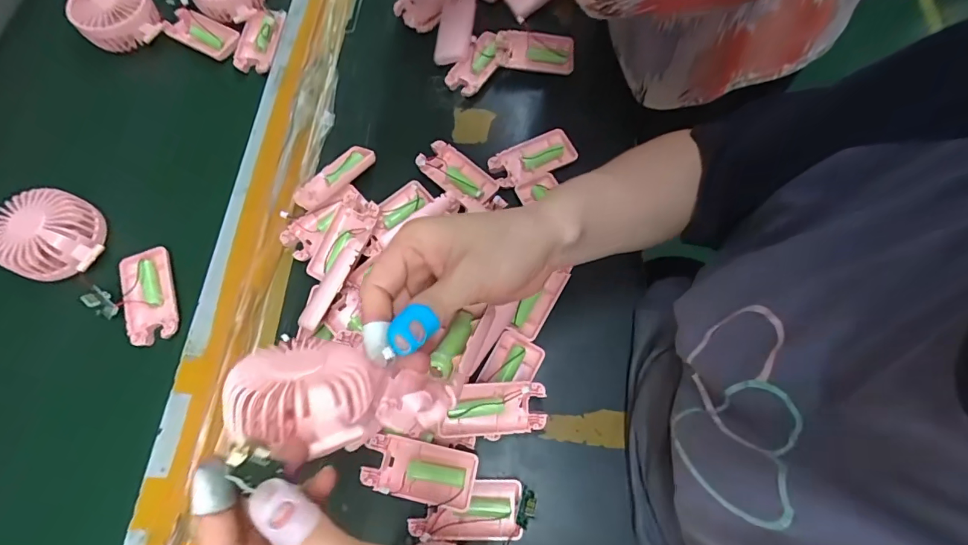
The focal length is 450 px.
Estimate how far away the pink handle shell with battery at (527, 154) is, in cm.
50.7
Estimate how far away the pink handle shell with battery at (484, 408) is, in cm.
40.1
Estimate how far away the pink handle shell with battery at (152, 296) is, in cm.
43.7
